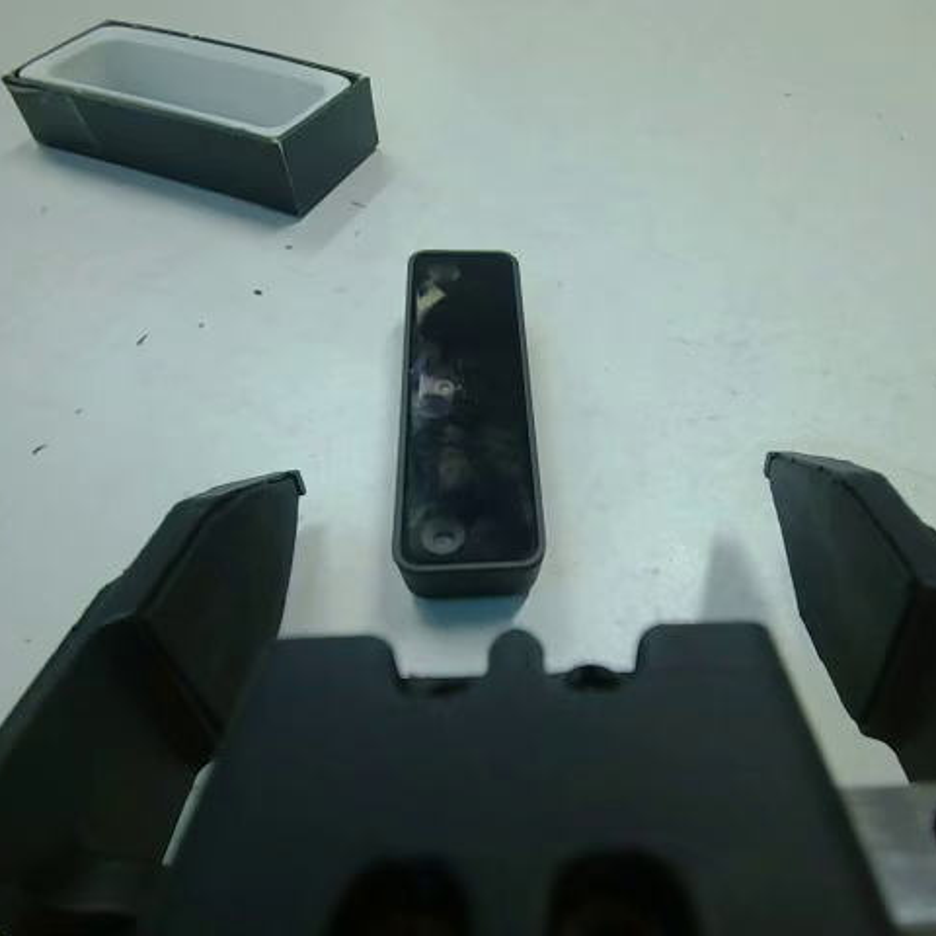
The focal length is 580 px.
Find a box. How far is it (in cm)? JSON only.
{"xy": [92, 108], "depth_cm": 17.0}
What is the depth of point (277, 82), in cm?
18.2
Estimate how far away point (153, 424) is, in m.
0.132
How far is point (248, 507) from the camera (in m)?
0.095
